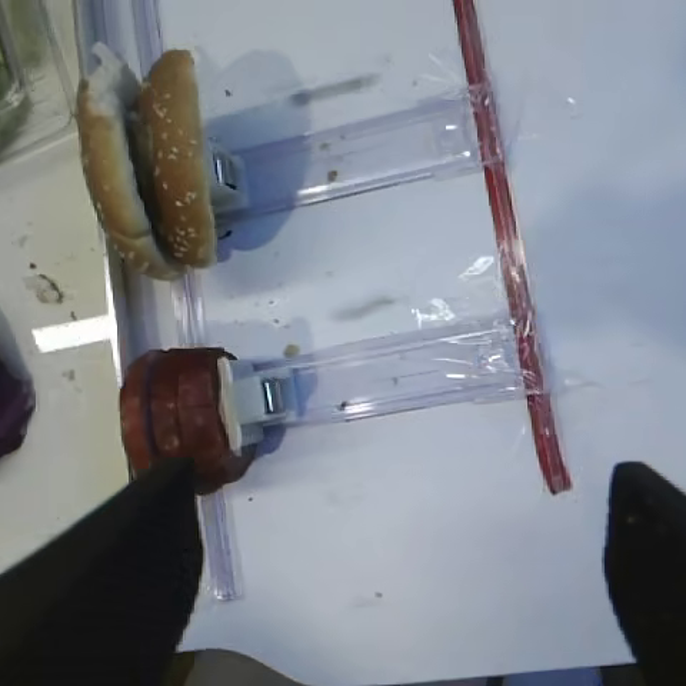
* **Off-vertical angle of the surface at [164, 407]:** 77°
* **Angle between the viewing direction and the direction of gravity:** 15°
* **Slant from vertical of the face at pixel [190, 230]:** 38°
